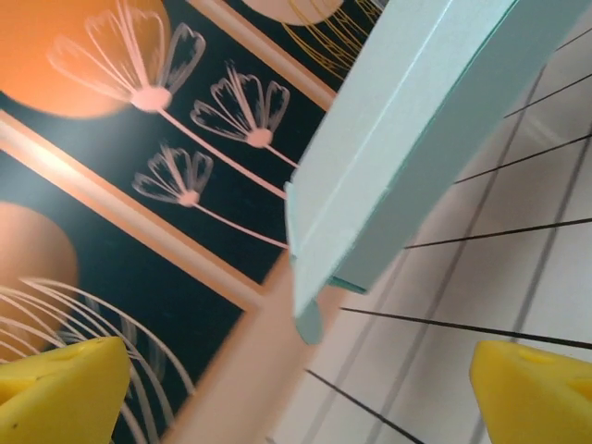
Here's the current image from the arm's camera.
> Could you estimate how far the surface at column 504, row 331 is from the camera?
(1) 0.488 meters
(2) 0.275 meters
2
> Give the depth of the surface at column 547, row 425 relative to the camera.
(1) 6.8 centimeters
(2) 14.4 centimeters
1
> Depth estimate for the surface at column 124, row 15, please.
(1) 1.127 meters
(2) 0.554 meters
2
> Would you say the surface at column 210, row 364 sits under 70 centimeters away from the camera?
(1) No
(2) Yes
2
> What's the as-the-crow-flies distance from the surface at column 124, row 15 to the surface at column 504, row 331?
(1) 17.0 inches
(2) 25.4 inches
2
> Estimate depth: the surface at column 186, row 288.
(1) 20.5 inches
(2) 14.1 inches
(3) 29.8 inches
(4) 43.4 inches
1
